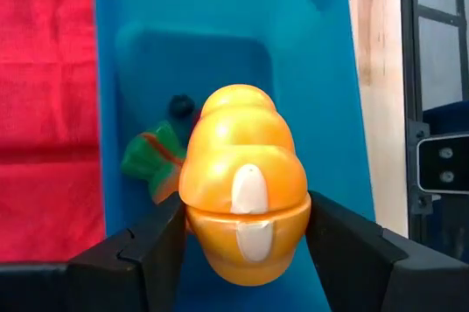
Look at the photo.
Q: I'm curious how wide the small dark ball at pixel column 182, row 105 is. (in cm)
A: ~1.6 cm
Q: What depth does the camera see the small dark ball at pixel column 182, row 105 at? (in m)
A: ~0.177 m
